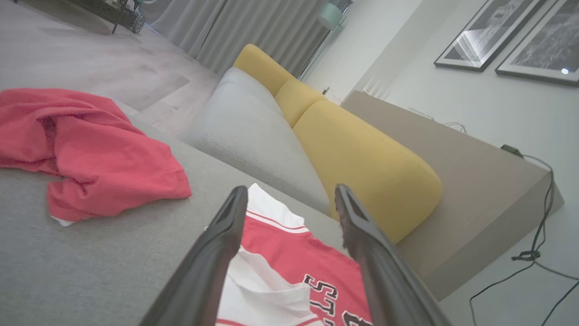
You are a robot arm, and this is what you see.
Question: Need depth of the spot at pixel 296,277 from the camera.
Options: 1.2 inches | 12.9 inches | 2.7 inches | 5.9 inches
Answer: 12.9 inches

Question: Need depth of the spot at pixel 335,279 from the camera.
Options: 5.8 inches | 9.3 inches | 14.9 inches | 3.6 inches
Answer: 14.9 inches

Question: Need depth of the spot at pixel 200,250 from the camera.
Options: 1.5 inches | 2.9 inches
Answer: 2.9 inches

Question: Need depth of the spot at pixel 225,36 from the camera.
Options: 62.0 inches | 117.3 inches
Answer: 117.3 inches

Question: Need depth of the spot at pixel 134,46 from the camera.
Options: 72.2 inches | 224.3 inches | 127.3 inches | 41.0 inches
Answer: 72.2 inches

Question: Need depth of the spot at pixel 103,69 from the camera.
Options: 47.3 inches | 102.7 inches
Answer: 47.3 inches

